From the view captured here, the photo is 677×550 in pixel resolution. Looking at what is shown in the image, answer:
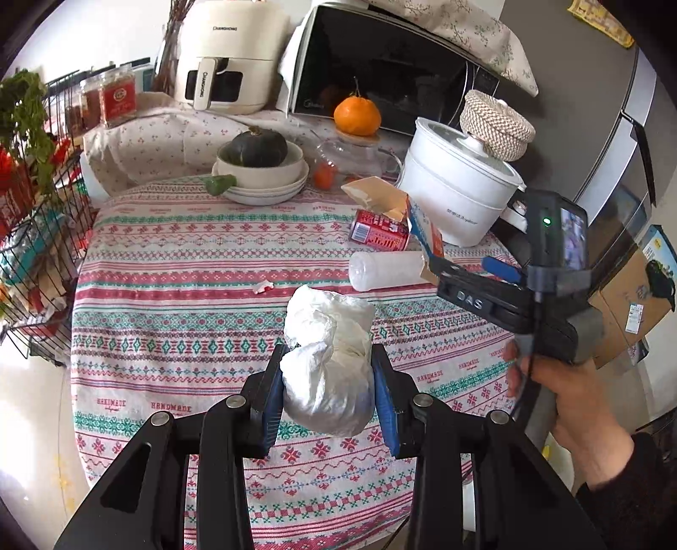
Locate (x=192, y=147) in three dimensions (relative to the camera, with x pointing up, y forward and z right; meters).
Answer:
(0.275, 0.408, -0.275)

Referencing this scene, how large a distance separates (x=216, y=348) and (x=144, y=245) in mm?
195

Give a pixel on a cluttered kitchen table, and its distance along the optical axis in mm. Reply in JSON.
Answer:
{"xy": [178, 271], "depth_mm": 282}

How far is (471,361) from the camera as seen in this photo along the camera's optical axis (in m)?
0.30

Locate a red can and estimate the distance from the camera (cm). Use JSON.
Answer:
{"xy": [379, 231], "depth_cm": 35.9}

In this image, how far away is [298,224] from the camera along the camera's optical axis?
39.0cm

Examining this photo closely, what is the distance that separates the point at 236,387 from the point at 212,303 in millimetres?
101

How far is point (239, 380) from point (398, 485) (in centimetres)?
18.5

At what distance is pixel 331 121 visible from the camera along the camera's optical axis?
447 mm

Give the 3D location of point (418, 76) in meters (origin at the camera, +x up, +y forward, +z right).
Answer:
(0.420, 0.374, 0.175)

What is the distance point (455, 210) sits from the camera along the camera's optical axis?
381 mm

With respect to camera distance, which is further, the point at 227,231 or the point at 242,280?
the point at 227,231

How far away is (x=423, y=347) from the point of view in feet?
0.99

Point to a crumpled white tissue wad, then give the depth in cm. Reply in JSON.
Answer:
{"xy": [328, 360], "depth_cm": 9.8}

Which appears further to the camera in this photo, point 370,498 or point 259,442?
point 370,498

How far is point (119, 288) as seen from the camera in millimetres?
240

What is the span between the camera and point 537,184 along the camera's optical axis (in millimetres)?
483

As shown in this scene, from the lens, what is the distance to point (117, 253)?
0.877 feet

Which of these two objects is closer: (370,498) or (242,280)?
(370,498)

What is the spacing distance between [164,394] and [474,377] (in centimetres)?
35.6

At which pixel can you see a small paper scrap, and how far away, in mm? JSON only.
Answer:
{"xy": [263, 288], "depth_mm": 300}
